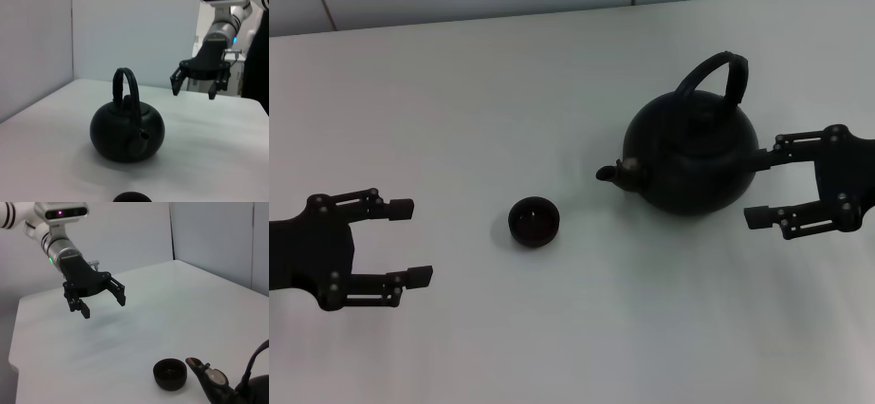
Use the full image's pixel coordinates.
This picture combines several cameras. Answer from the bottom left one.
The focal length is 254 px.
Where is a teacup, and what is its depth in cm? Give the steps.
Position in the image: (170, 373)
Opposite edges: (153, 375), (186, 375)
Apparent span = 186 − 153 = 33 px
Physical span ≈ 4.9 cm
Distance = focal length × physical span ÷ apparent span = 254 × 4.9 ÷ 33 = 37.7 cm
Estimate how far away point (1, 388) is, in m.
0.924
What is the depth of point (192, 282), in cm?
76.2
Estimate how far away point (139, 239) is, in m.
0.915
